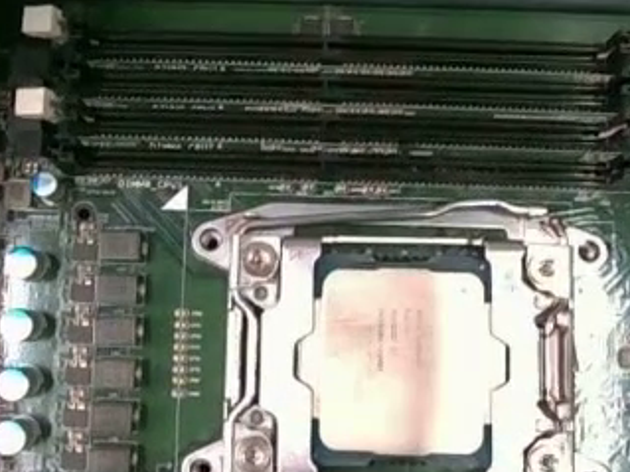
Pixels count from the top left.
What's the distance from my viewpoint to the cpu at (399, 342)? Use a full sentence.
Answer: Judging by eye, the cpu at (399, 342) is 18.5 centimeters from the camera.
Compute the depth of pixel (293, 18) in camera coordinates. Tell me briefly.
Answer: The photo places pixel (293, 18) at a depth of 20.3 centimeters.
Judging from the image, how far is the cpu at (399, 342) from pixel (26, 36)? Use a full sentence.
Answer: The distance separating the cpu at (399, 342) and pixel (26, 36) is roughly 11.5 centimeters.
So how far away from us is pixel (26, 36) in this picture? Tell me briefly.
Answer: Looking through the camera, pixel (26, 36) is about 18.6 centimeters away.
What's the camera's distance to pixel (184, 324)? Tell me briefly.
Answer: From the lens, pixel (184, 324) is about 19.1 centimeters away.
